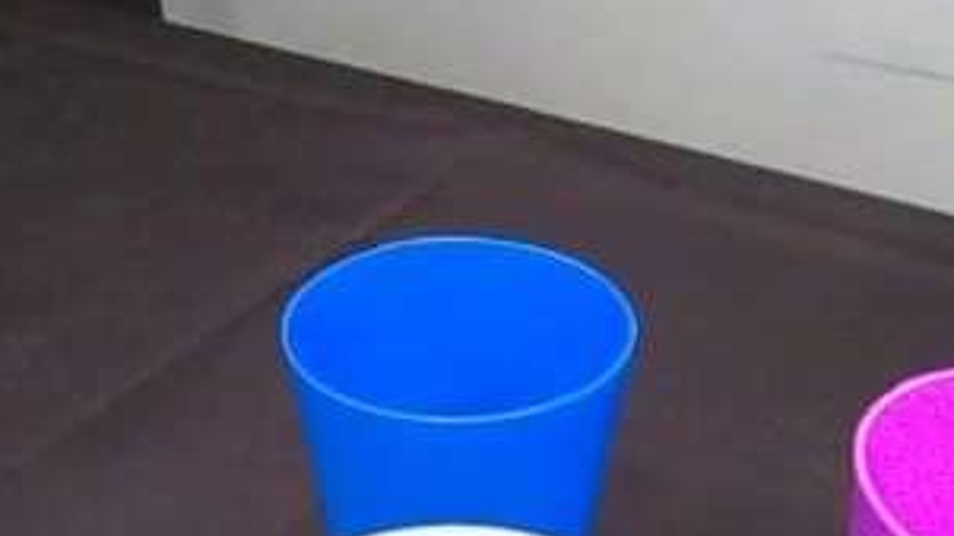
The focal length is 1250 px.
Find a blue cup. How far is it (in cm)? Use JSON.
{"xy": [457, 363], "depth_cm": 26.8}
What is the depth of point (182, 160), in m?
0.485
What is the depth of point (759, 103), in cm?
72.9
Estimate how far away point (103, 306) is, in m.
0.396
